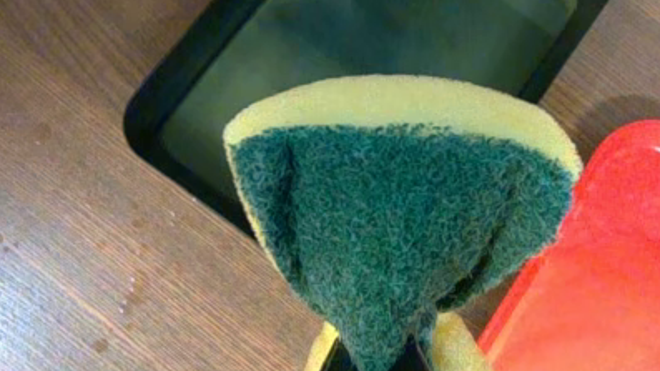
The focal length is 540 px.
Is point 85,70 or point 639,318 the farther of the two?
point 85,70

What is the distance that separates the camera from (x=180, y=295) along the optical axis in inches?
13.25

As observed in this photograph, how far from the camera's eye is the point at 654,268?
332 mm

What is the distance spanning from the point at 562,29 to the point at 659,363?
226 millimetres

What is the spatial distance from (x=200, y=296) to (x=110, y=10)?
0.19 meters

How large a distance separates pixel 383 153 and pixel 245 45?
0.30m

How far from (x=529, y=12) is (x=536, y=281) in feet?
0.59

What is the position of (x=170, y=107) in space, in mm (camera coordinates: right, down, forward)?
(-96, -48, 337)

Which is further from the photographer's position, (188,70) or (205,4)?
(205,4)

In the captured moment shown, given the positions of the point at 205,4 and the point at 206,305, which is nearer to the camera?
the point at 206,305

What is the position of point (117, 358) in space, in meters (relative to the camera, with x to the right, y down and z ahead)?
(-0.125, 0.102, 0.333)

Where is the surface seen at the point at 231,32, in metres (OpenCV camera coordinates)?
(-0.061, -0.097, 0.345)

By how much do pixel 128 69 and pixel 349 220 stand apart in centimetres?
31.7

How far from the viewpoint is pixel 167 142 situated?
1.122 feet

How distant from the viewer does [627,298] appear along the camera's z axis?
12.98 inches

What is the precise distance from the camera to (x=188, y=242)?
1.116ft

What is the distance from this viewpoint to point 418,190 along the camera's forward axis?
7.3 centimetres

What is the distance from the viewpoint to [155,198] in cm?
34.3

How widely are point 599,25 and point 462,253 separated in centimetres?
34.4

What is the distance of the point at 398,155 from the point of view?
7.2 cm

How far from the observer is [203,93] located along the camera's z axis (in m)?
0.35
